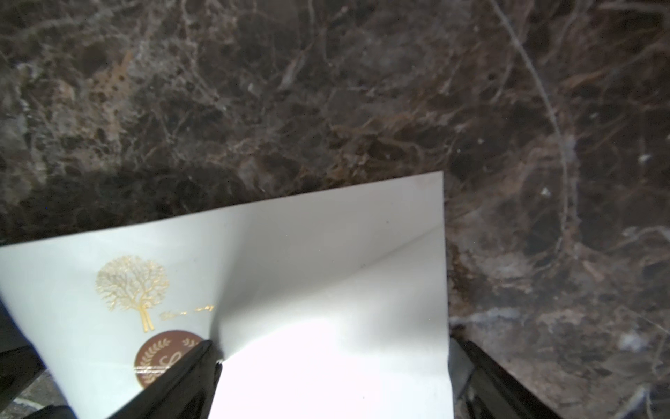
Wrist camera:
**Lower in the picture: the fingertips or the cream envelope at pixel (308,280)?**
the fingertips

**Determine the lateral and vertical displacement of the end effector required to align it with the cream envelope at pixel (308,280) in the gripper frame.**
left 0.010 meters, up 0.023 meters

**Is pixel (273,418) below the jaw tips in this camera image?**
yes

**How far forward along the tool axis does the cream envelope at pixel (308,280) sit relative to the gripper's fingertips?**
0.012 meters

